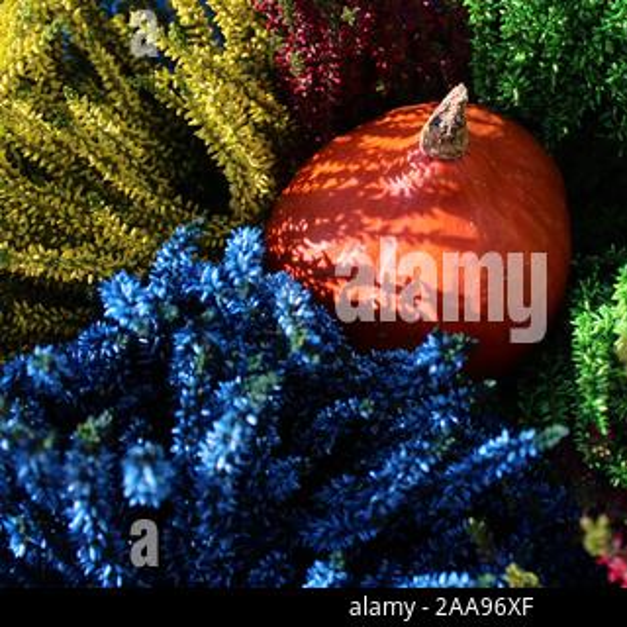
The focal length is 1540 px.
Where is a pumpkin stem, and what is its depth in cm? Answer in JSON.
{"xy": [447, 128], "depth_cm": 84.0}
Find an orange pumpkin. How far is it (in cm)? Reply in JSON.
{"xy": [428, 224], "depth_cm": 85.4}
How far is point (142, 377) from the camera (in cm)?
81.8
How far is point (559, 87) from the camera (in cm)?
90.9
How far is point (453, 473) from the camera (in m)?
0.771
